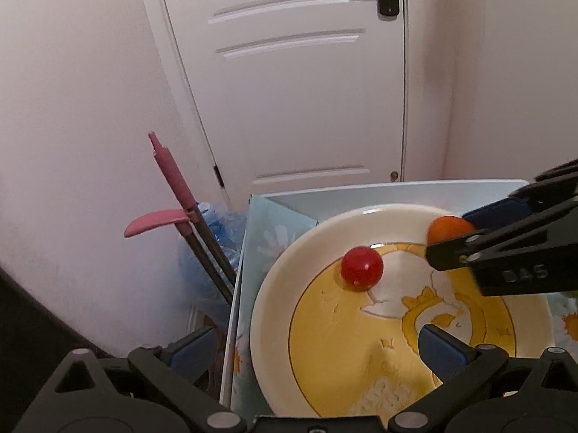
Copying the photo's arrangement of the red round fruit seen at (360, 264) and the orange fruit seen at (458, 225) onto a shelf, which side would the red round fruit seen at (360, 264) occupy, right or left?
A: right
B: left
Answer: B
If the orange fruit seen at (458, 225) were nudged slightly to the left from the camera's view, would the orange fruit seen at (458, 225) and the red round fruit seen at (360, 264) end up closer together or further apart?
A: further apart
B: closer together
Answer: B
